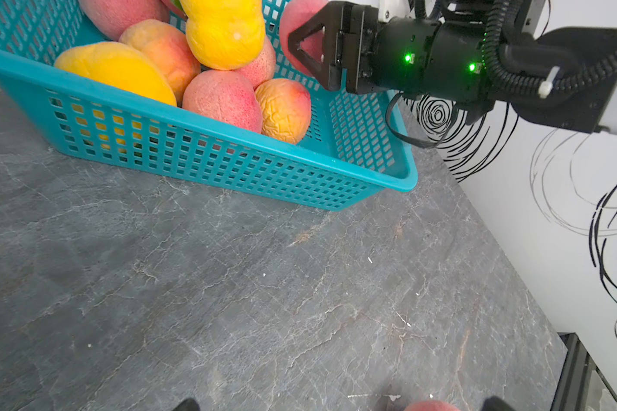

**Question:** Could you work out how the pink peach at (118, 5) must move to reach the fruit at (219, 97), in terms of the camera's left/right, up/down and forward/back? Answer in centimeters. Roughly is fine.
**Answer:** 9 right, 8 down and 0 back

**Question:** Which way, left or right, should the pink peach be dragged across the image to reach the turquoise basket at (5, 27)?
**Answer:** left

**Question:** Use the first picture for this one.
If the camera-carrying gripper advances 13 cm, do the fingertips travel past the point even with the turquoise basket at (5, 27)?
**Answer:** no

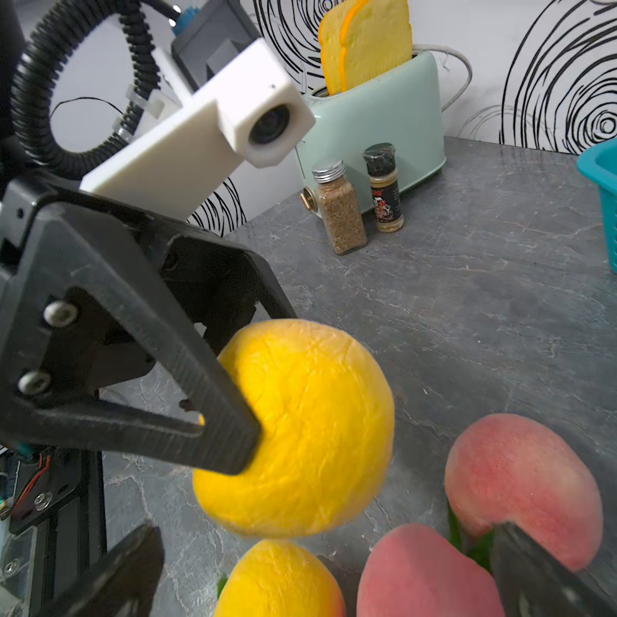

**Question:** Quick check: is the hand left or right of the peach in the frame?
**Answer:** left

